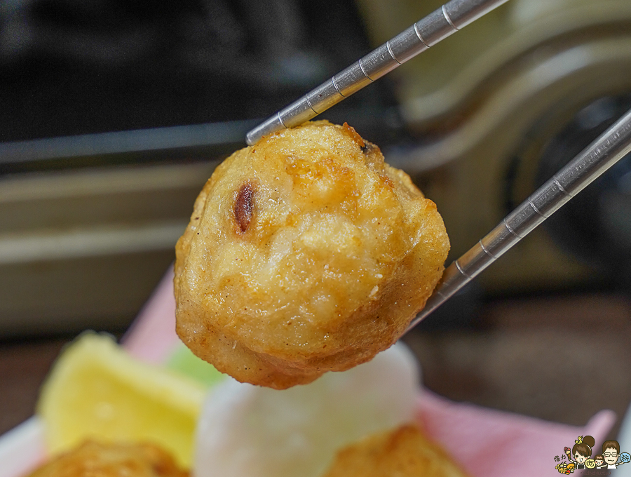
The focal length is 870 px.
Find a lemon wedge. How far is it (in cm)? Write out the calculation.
Location: (117, 400)
Edges: (44, 384), (197, 417)
Apparent size = √((197 - 44)² + (417 - 384)²) = 157 px
Physical size ≈ 3.8 cm
Distance from the camera = focal length × physical size / apparent size = 870 × 3.8 / 157 = 21.1 cm
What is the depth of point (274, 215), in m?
0.137
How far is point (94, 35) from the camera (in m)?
0.275
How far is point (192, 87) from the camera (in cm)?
28.0
